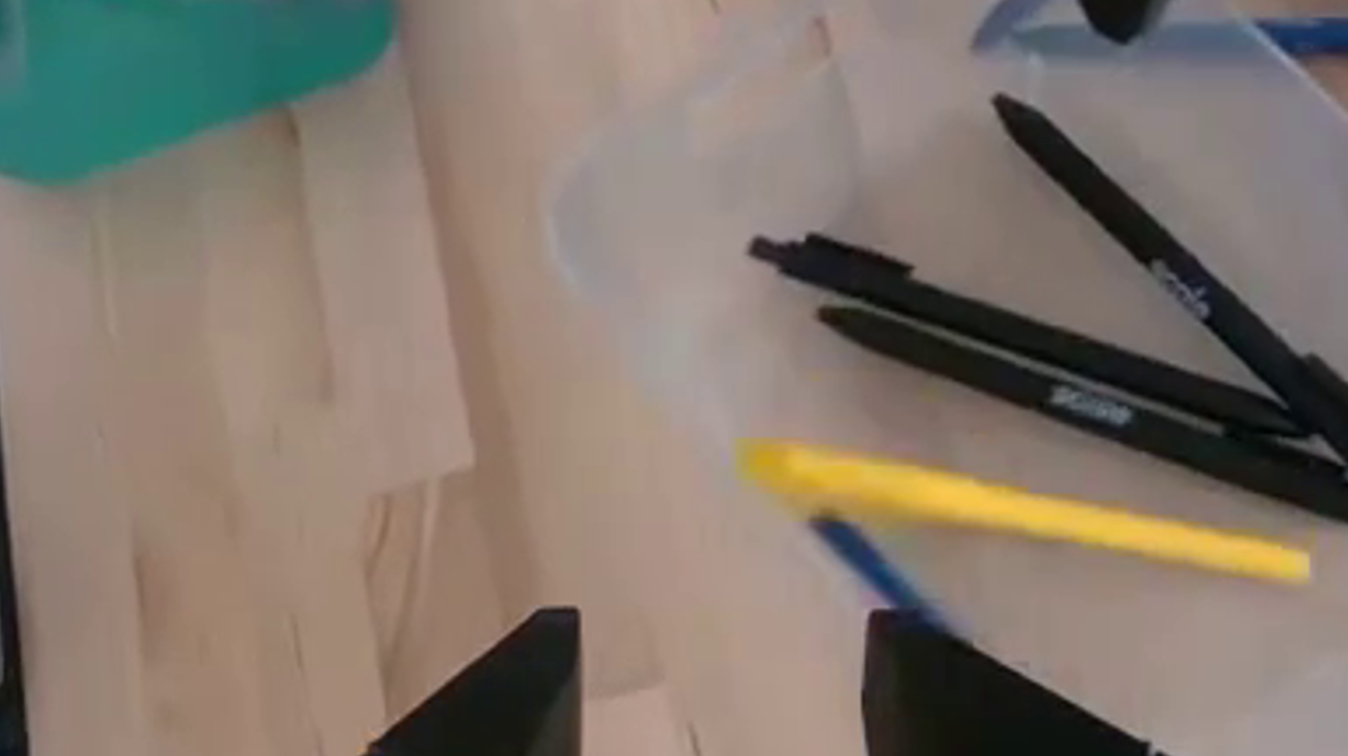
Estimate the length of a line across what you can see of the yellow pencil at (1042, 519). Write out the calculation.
Actual size ~ 14.5 cm
Edge pixels: (744, 464), (1312, 569)
Apparent size = sqrt((1312 - 744)**2 + (569 - 464)**2) = 578 px
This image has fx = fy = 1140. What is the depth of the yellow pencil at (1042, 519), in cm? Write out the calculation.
Depth = focal length * actual size / apparent size = 1140 * 14.5 / 578 = 28.6 cm
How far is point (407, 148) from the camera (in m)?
0.385
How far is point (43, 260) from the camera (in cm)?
43.7
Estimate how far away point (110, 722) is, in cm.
39.4
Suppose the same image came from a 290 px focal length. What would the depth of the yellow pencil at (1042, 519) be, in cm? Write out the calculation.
Depth = focal length * actual size / apparent size = 290 * 14.5 / 578 = 7.3 cm
